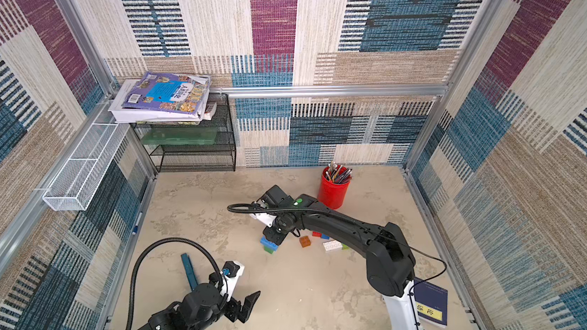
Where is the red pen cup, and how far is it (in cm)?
(334, 181), 104.6 cm
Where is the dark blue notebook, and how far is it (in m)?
(431, 302), 0.847 m
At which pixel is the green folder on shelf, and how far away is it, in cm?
(148, 135), 100.9 cm
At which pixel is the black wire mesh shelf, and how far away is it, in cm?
(206, 144), 96.1 cm
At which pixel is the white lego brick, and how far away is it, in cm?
(332, 245), 96.2 cm
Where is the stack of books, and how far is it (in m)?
(155, 98), 0.808 m
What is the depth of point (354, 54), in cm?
88.3
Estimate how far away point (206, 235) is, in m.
1.016
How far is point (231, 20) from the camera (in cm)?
78.9
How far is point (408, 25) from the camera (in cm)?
81.7
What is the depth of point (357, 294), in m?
0.871
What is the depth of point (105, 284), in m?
0.916
